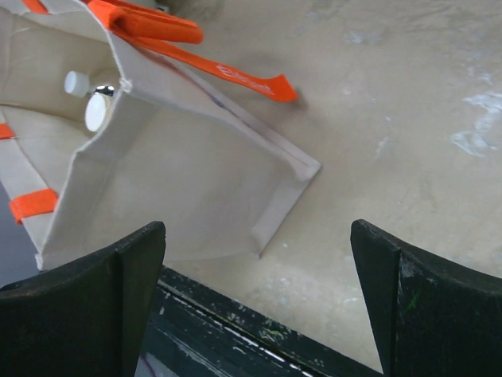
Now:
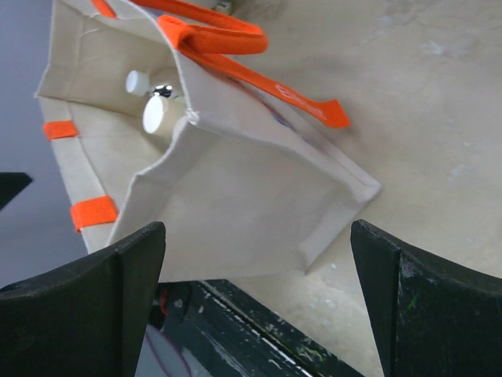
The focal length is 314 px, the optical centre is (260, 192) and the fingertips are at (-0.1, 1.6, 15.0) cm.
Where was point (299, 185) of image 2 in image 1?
[242, 164]
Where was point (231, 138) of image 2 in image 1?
[168, 109]
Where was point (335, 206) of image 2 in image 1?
[281, 186]
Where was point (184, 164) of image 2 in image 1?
[126, 141]
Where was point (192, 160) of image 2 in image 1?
[133, 137]
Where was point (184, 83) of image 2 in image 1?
[117, 57]
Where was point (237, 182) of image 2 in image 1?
[181, 161]
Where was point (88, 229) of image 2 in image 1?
[30, 220]
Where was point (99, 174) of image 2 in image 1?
[40, 170]
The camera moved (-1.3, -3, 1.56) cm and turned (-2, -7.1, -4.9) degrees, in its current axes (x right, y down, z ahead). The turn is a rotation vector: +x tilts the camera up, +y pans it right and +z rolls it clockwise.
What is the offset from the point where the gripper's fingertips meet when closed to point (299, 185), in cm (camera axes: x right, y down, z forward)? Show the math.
Same point in image 1: (242, 164)
Lens distortion: small
Without the rotation = (242, 164) rotated by (2, 7.1, 4.9) degrees = (284, 153)
Parallax in y = 153 - 185 = -32 px
Pixels from centre = 153 - 192 = -39 px
Depth = (focal length · move down - pixels from centre · move ahead) / parallax = (314 · (-3) - (-39) · 1.56) / (-32) = (-942 - (-60.84)) / (-32) = -881.16 / (-32) = 27.5 cm
Right of the camera = (x - centre x) · depth / focal length = (299 - 260) · 27.5 / 314 = 3.4 cm
Down from the camera = (y - centre y) · depth / focal length = (185 - 192) · 27.5 / 314 = -0.6 cm
Offset = (right, down, depth) - fingertips = (3.4, -0.6, 27.5) - (-0.1, 1.6, 15.0) = (3.5, -2.2, 12.5) cm
Would closing now pinch that exact spot? no
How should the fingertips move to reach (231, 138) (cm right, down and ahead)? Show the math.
Same point in image 1: (168, 109)
Lens distortion: small
Without the rotation = (168, 109) rotated by (2, 7.1, 4.9) degrees = (216, 94)
Parallax in y = 94 - 138 = -44 px
Pixels from centre = 94 - 192 = -98 px
Depth = (focal length · move down - pixels from centre · move ahead) / parallax = (314 · (-3) - (-98) · 1.56) / (-44) = (-942 - (-152.88)) / (-44) = -789.12 / (-44) = 17.9 cm
Right of the camera = (x - centre x) · depth / focal length = (231 - 260) · 17.9 / 314 = -1.7 cm
Down from the camera = (y - centre y) · depth / focal length = (138 - 192) · 17.9 / 314 = -3.1 cm
Offset = (right, down, depth) - fingertips = (-1.7, -3.1, 17.9) - (-0.1, 1.6, 15.0) = (-1.6, -4.7, 2.9) cm
Would closing now pinch that exact spot? no
